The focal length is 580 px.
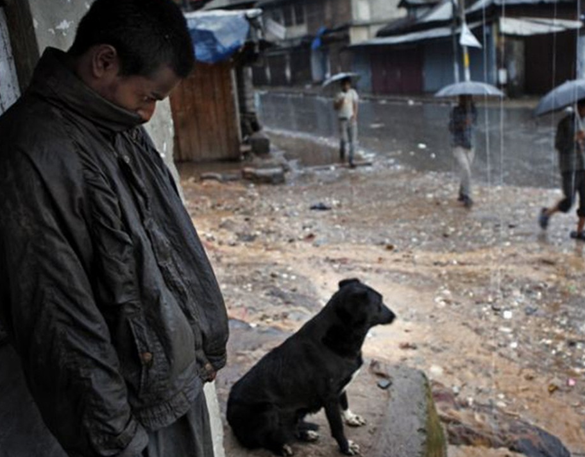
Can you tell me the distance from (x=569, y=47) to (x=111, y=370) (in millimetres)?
22821

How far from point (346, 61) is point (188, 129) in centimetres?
2291

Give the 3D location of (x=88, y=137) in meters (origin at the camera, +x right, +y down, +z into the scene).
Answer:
(-0.48, -0.22, 1.38)

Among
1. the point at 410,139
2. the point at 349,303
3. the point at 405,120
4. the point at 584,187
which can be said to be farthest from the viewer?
the point at 405,120

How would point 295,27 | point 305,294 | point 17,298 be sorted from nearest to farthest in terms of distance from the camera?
1. point 17,298
2. point 305,294
3. point 295,27

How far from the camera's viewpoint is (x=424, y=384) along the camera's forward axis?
12.0 ft

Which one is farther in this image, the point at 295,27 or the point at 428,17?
the point at 295,27

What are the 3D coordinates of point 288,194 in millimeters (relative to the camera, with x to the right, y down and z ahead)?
(-63, -610, 10538)

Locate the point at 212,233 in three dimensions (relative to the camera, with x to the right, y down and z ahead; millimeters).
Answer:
(-1094, 74, 7988)

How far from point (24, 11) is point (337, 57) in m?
34.9

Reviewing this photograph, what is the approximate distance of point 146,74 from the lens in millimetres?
1404

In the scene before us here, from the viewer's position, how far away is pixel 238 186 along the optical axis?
36.4 ft

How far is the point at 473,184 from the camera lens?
1031cm

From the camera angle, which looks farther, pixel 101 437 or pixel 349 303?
pixel 349 303

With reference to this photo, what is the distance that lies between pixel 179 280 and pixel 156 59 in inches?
22.4

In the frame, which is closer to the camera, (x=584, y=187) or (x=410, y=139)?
(x=584, y=187)

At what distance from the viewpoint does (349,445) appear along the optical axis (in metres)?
2.95

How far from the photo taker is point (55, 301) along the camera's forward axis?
1.25m

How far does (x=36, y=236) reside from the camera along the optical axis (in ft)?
4.05

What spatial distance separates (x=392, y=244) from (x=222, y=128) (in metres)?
6.80

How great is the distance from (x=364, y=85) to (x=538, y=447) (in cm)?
3067

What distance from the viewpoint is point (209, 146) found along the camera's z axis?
1337 centimetres

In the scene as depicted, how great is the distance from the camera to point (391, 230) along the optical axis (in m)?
8.22
